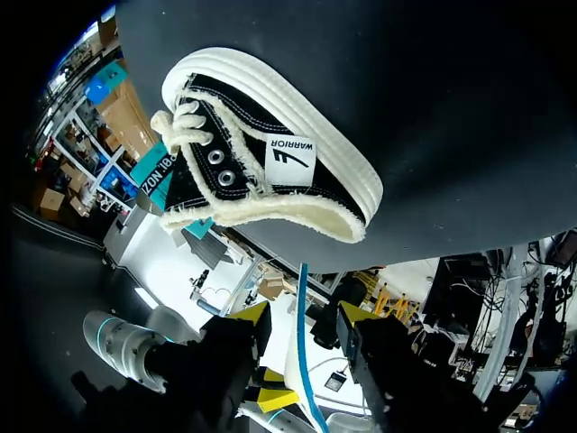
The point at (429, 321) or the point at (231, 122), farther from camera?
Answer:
point at (429, 321)
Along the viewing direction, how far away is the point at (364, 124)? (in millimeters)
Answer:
117
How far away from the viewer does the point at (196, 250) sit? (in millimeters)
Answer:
2844
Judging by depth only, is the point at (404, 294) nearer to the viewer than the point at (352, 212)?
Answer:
No
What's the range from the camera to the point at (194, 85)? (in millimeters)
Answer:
100
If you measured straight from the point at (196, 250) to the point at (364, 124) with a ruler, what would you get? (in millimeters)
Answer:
3287
